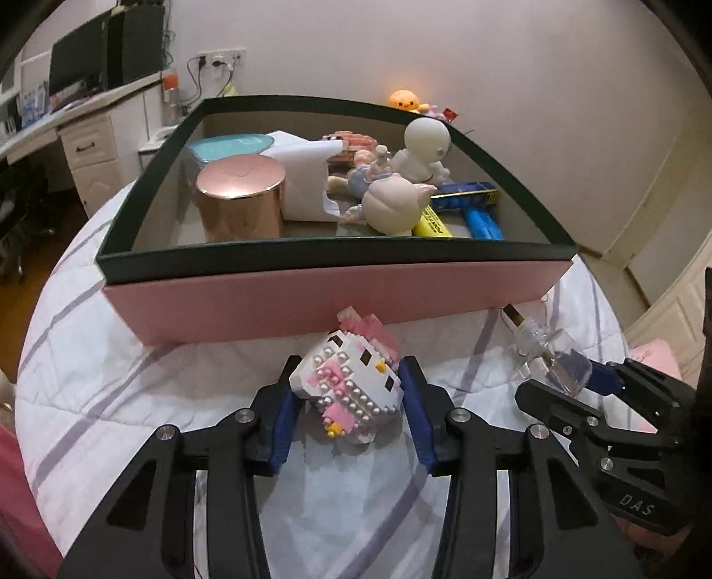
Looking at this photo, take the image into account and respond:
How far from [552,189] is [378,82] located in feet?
4.73

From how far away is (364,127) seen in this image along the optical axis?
26.6cm

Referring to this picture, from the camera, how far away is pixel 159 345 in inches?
4.27

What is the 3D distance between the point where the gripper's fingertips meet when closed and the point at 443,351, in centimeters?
5.3

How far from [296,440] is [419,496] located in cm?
5.9

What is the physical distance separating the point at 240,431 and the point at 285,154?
0.14 m

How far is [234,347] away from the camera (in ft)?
0.39

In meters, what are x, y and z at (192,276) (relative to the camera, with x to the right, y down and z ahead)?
(-0.055, -0.006, 0.085)

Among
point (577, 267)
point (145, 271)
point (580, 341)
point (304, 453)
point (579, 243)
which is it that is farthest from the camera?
point (579, 243)

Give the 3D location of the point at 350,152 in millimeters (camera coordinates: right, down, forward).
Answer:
(1, -109, 192)

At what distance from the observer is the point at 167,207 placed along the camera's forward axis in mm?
139

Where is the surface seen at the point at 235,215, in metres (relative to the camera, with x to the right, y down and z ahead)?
(-0.051, -0.034, 0.112)

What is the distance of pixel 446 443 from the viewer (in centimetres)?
6.8

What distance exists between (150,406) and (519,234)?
0.28 metres

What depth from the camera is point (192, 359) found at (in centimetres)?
11.0

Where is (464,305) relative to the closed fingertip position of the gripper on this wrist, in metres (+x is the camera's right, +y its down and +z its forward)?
(0.068, -0.028, 0.022)

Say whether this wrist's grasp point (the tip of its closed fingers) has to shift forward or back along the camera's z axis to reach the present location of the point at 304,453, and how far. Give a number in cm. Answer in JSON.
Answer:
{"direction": "back", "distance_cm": 3.4}

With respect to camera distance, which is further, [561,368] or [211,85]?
[211,85]

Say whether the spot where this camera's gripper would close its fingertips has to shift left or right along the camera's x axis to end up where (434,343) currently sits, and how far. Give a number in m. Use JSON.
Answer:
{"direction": "right", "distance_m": 0.046}

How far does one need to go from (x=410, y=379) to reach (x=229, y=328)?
7.9 cm

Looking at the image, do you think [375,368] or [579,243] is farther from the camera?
[579,243]

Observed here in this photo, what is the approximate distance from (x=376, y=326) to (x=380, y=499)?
0.249 feet

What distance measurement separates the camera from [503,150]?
1.29 meters

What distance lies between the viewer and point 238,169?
4.64 inches

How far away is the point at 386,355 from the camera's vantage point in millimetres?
113

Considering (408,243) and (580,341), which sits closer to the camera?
(408,243)

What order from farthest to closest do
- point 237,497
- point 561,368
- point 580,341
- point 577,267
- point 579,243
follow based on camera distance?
1. point 579,243
2. point 577,267
3. point 580,341
4. point 561,368
5. point 237,497
